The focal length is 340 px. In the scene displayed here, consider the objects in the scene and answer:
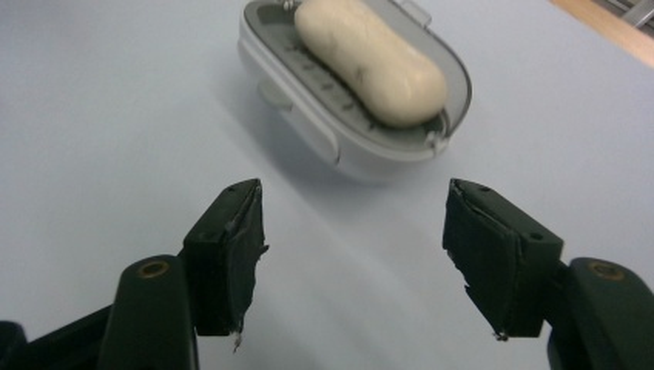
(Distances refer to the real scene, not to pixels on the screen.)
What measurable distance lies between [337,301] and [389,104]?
0.335 ft

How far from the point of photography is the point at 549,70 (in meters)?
0.240

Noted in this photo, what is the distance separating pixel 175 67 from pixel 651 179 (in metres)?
0.317

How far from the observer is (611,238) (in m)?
0.191

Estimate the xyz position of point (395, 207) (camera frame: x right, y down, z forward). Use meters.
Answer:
(0.040, 0.013, 0.194)

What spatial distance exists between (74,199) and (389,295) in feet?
0.604

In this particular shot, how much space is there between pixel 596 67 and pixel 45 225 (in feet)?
1.222

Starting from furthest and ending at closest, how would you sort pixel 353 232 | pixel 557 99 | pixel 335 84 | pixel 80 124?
1. pixel 557 99
2. pixel 80 124
3. pixel 353 232
4. pixel 335 84

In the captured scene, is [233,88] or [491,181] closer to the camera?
[491,181]

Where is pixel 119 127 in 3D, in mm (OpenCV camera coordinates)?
(-130, -36, 209)

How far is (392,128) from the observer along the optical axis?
0.526 ft

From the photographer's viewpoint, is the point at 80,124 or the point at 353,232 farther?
the point at 80,124

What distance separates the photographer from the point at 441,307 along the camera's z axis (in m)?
0.174

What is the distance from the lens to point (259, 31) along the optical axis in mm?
165

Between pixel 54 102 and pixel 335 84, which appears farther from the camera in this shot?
pixel 54 102

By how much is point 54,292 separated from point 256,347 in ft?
0.355

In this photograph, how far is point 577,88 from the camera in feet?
0.767

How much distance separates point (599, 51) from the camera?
0.248m

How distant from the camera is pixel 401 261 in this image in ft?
0.599

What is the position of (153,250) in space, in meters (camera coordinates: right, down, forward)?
(-0.093, 0.036, 0.180)

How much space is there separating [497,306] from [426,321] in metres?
0.105

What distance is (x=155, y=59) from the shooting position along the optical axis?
0.757ft

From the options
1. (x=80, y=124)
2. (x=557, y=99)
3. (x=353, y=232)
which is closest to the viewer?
(x=353, y=232)
